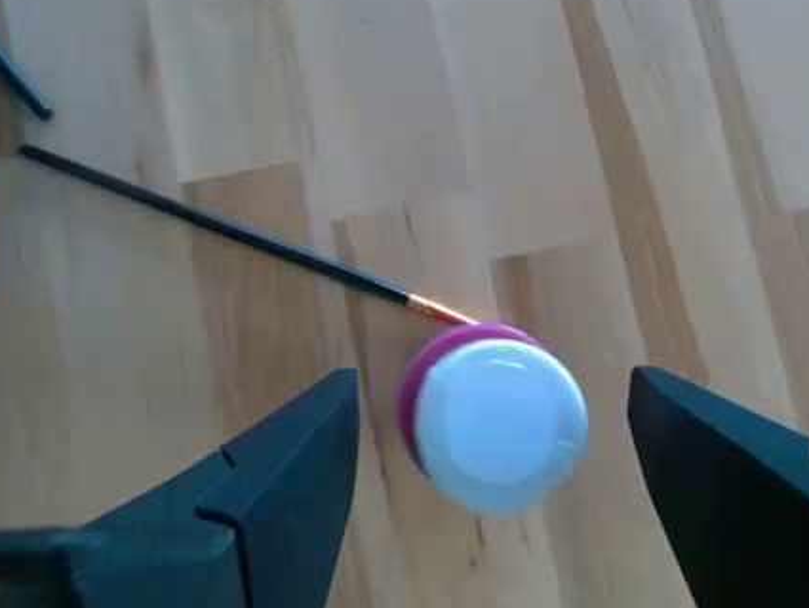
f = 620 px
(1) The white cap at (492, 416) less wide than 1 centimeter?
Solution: no
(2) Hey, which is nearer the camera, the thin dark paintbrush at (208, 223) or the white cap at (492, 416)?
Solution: It looks like the white cap is nearer.
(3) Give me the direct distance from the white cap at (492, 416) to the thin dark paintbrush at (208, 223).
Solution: Around 13.2 centimeters.
